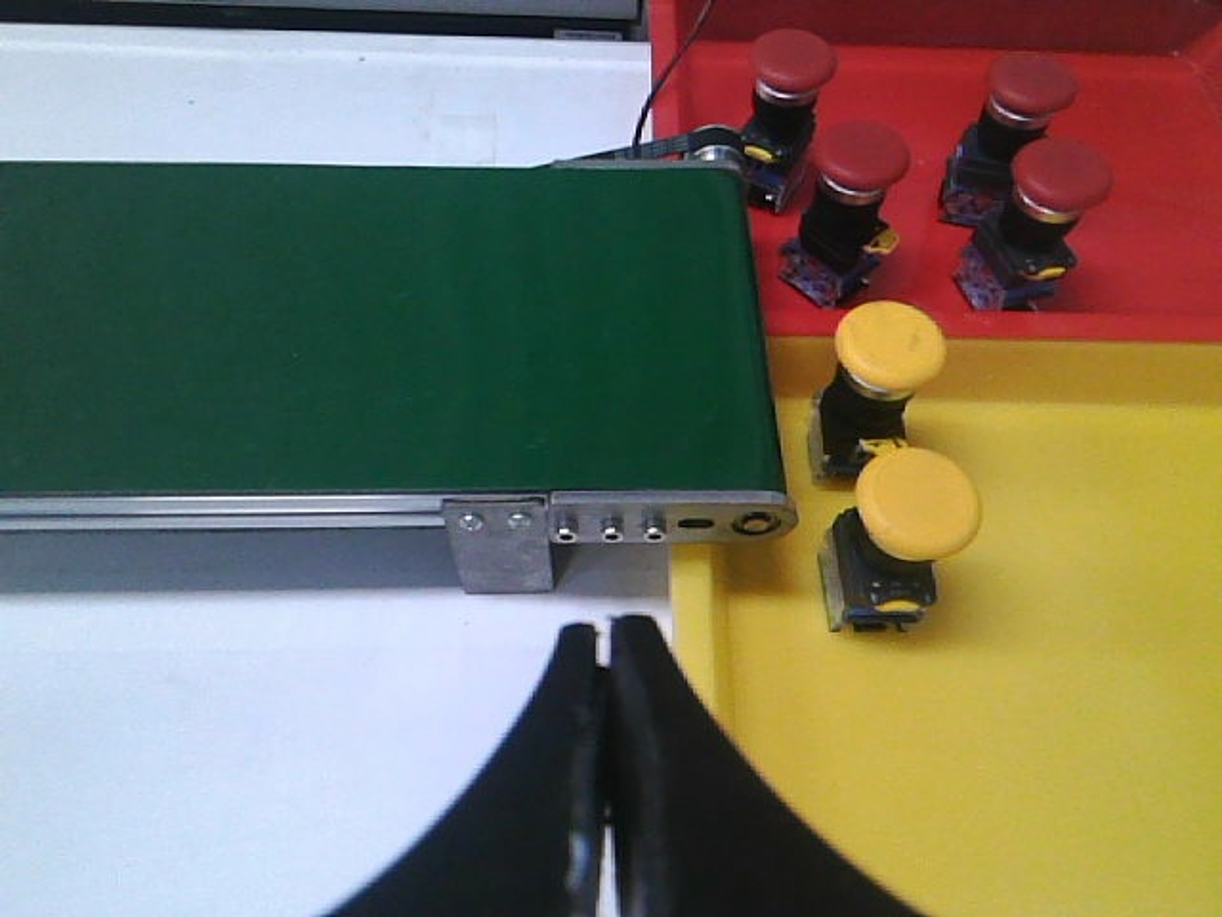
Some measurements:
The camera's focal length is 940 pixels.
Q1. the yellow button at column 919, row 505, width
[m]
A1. About 0.036 m.

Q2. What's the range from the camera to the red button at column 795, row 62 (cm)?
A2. About 40.6 cm.

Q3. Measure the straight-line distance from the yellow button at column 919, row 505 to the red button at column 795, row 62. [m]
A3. About 0.218 m.

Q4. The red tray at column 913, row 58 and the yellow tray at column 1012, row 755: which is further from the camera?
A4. The red tray.

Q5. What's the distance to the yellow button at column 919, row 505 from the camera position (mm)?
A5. About 287 mm.

